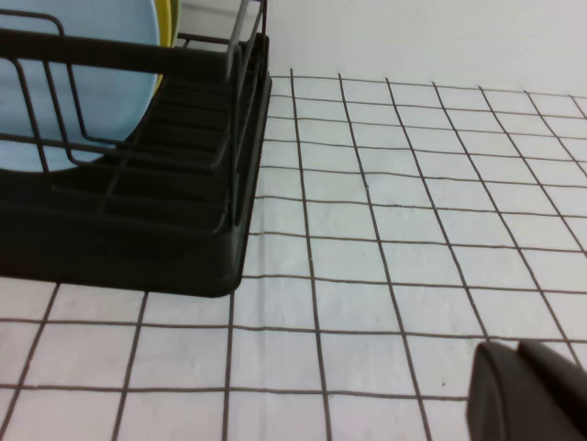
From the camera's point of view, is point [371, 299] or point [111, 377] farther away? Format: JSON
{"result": "point [371, 299]"}

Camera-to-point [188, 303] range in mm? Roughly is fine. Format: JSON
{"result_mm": 338}

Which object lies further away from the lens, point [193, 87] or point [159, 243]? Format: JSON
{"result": "point [193, 87]"}

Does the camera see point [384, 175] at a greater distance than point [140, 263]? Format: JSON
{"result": true}

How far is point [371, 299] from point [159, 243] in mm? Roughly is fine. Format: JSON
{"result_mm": 140}

